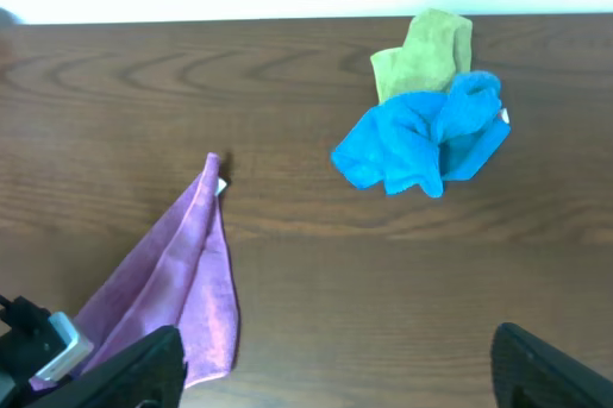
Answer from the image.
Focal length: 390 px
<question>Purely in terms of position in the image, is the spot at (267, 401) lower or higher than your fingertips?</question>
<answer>lower</answer>
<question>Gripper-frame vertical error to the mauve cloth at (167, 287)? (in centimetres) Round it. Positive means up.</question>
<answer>-19</answer>
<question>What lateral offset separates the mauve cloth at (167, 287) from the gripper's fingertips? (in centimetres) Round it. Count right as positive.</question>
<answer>-19</answer>
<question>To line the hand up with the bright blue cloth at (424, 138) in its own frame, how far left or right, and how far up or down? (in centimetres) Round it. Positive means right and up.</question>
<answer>[10, -3]</answer>
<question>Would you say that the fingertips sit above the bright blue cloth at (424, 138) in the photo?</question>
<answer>no</answer>
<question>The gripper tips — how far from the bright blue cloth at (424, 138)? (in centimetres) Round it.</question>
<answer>38</answer>
